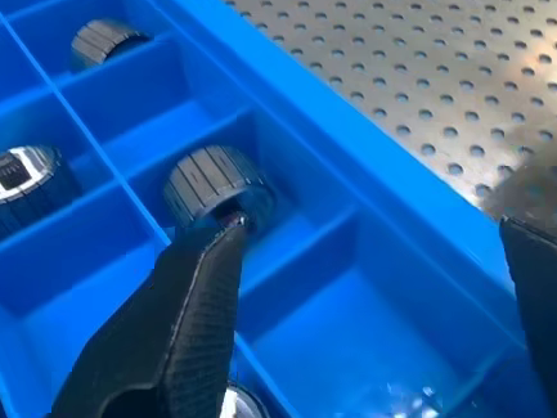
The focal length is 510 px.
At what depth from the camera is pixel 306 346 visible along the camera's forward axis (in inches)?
6.50

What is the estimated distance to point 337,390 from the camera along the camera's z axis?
157 millimetres

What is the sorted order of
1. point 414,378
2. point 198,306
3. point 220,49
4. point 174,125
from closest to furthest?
point 198,306 → point 414,378 → point 220,49 → point 174,125

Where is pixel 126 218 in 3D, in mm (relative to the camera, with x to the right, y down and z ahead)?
(-51, 3, 176)

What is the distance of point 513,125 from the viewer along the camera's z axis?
0.720 feet

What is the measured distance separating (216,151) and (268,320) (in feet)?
0.191

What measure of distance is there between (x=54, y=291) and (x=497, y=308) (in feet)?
0.467

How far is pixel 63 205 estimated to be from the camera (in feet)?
0.609

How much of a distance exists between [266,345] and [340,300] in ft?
0.094

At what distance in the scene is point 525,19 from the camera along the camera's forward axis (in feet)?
0.861

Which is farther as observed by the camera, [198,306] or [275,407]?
[275,407]

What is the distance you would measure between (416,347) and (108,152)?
0.149 metres

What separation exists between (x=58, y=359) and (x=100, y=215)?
48 mm

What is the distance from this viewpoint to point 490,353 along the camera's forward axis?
130mm

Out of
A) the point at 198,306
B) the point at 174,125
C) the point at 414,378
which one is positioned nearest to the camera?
the point at 198,306

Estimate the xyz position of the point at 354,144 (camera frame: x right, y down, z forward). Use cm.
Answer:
(2.2, -1.8, 14.3)

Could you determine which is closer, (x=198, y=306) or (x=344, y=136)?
(x=198, y=306)

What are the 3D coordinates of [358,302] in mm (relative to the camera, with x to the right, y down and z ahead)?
(27, 32, 172)

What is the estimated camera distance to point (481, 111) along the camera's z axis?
0.741 ft

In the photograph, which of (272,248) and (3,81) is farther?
(3,81)

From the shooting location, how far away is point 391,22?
269 mm

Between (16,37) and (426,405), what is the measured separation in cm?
20.9

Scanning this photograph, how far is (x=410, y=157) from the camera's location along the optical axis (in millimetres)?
138
